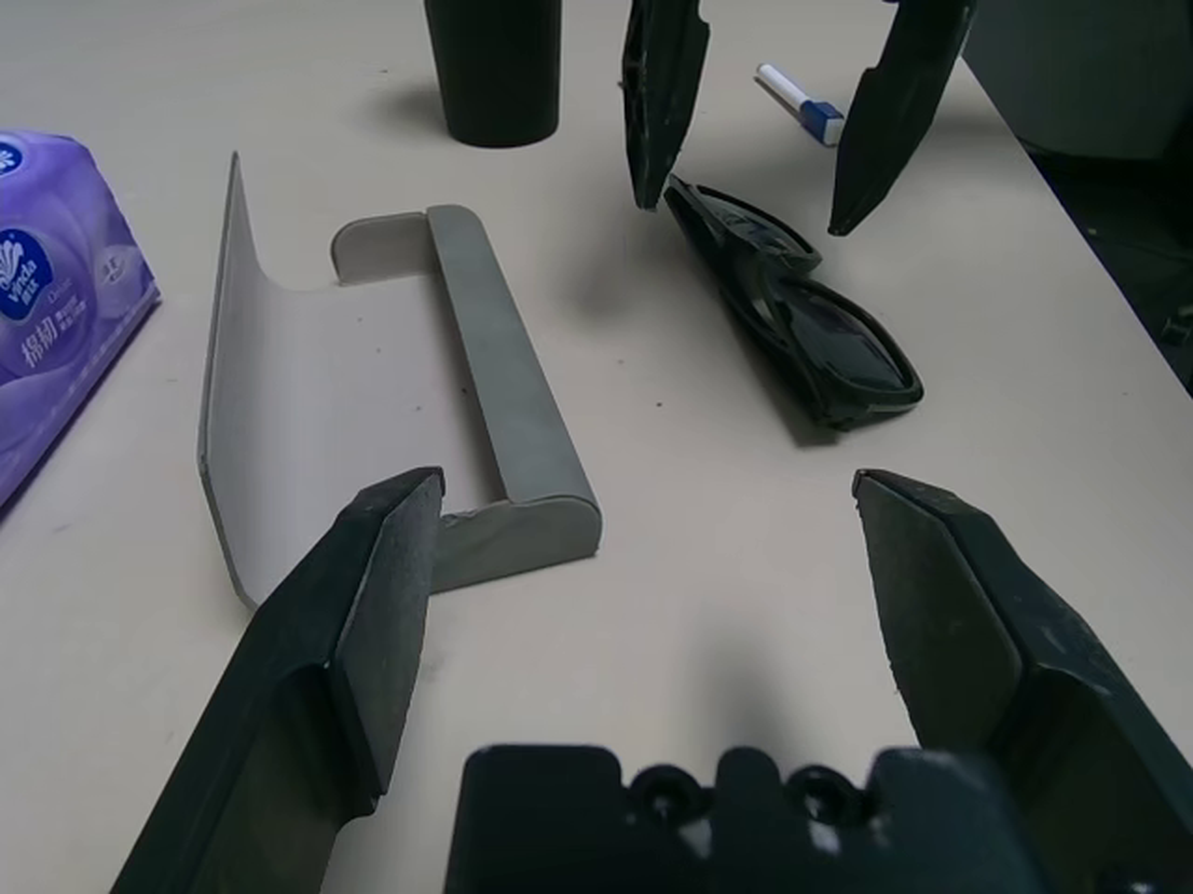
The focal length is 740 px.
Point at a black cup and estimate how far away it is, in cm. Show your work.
Location: (494, 47)
Endpoints: (438, 73), (558, 73)
Size in the image = 558 − 438 = 120 px
Real size ≈ 5.9 cm
Depth = focal length × real size ÷ size in the image = 740 × 5.9 ÷ 120 = 36.4 cm
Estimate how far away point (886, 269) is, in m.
0.289
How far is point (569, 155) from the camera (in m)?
0.371
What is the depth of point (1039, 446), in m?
0.215
